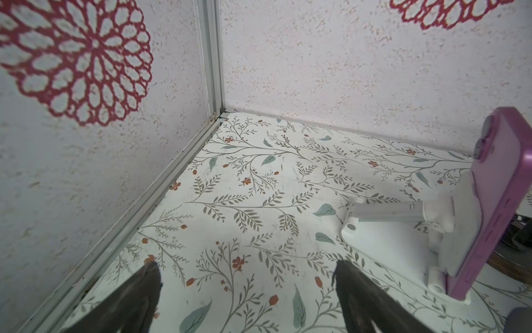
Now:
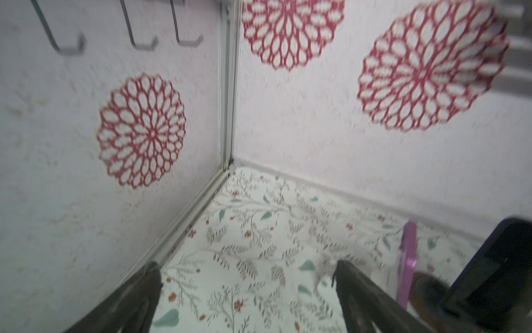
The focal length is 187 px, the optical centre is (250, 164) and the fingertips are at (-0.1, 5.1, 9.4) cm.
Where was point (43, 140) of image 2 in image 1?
out of view
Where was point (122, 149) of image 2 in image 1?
[39, 54]
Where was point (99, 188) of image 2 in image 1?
[10, 113]
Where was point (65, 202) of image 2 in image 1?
out of view
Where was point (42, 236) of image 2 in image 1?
out of view
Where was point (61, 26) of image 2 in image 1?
out of view
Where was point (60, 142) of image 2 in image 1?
out of view
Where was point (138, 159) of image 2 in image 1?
[78, 80]
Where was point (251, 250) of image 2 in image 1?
[252, 198]
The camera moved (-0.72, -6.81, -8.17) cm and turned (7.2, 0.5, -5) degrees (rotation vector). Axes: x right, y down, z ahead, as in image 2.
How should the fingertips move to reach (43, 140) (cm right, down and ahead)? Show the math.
Match in image 1: out of view, so can't triangulate
Depth by eye ≈ 17.7 cm
Right of the camera ≈ -19.7 cm
Down from the camera ≈ -2.1 cm
From the fingertips = (right, down, depth) - fingertips = (-19.7, -2.1, 17.7) - (-0.1, 5.1, 9.4) = (-19.6, -7.2, 8.3) cm
Between the fingers? no
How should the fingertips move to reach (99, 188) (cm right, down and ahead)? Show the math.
Match in image 1: (10, 113)
Lens distortion: small
Without the rotation = (10, 113) rotated by (-7.2, -0.5, 5) degrees = (18, 117)
Disparity in x = 18 - 99 = -81 px
Pixels from centre = 18 - 250 = -232 px
Depth = (focal length * move right - pixels from centre * move ahead) / disparity = (187 * (-0.72) - (-232) * (-8.17)) / (-81) = (-134.64 - 1895.44) / (-81) = -2030.08 / (-81) = 25.1 cm
Right of the camera ≈ -20.3 cm
Down from the camera ≈ 3.0 cm
From the fingertips = (right, down, depth) - fingertips = (-20.3, 3.0, 25.1) - (-0.1, 5.1, 9.4) = (-20.2, -2.1, 15.7) cm
Between the fingers? no
